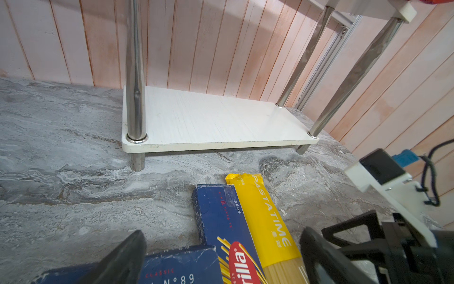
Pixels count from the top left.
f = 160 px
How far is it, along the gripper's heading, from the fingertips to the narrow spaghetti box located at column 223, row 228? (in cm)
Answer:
That'd be 8.4cm.
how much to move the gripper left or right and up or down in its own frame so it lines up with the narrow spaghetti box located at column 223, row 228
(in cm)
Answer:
The gripper should go 0.2cm right and 10.1cm down.
